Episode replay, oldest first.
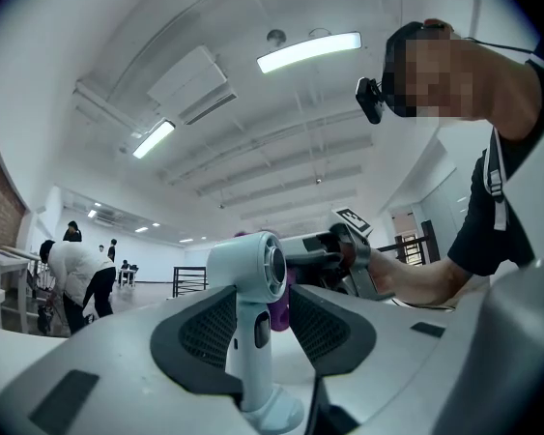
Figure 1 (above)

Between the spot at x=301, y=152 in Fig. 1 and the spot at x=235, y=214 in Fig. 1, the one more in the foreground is the spot at x=301, y=152 in Fig. 1.
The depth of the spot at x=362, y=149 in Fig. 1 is 10.8 ft.
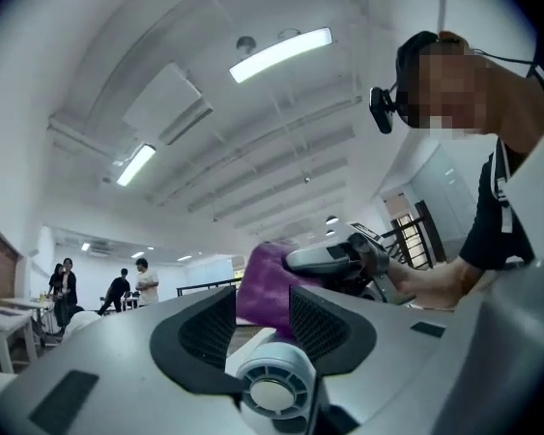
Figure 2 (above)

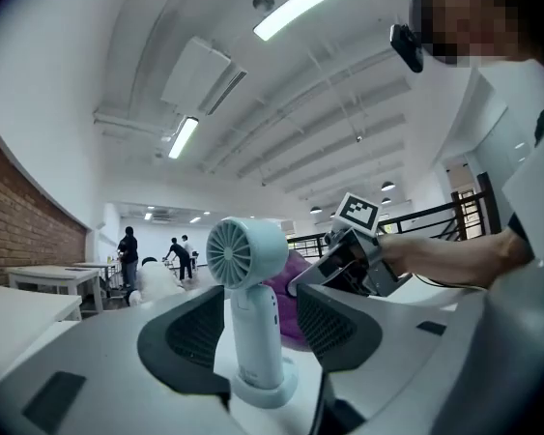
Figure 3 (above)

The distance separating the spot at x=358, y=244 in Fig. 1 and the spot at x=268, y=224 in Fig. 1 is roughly 20.7 ft.
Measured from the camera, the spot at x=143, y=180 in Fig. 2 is 8.2 ft away.
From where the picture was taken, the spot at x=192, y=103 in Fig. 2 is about 4.0 ft away.
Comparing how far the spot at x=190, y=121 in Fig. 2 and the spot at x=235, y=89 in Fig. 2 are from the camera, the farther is the spot at x=235, y=89 in Fig. 2.
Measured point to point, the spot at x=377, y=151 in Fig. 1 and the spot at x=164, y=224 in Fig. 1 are 19.5 ft apart.
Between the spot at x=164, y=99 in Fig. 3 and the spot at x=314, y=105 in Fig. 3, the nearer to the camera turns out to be the spot at x=164, y=99 in Fig. 3.
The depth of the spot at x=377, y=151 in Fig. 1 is 10.5 ft.
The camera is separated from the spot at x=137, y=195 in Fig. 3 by 8.5 ft.
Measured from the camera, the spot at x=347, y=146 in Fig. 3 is 12.3 ft away.
